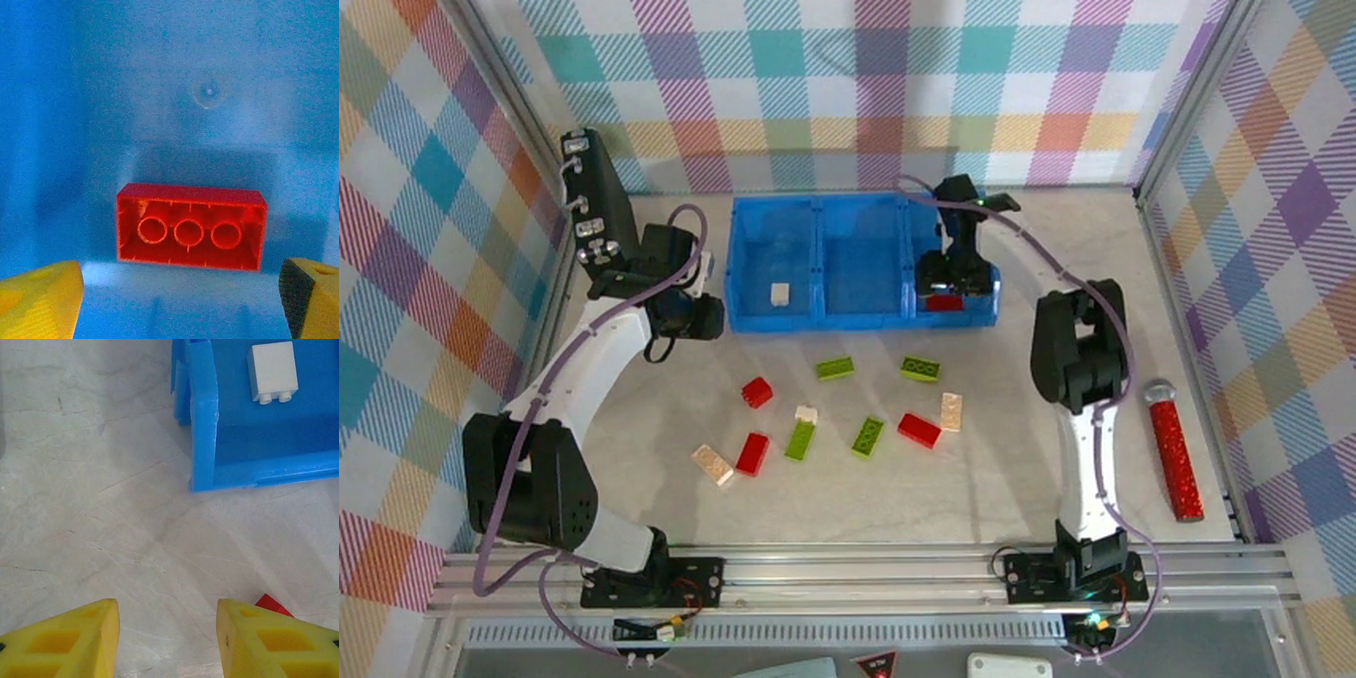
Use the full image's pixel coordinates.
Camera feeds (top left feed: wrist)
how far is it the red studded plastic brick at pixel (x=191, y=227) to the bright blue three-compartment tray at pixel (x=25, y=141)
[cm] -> 7.7 cm.
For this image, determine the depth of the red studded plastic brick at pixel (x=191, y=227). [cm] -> 12.8 cm.
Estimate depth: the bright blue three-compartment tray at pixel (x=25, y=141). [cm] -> 9.8 cm.
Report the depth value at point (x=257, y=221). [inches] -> 4.8 in.
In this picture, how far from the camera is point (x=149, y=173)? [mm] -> 141 mm.
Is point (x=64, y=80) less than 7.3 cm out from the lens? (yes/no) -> No.
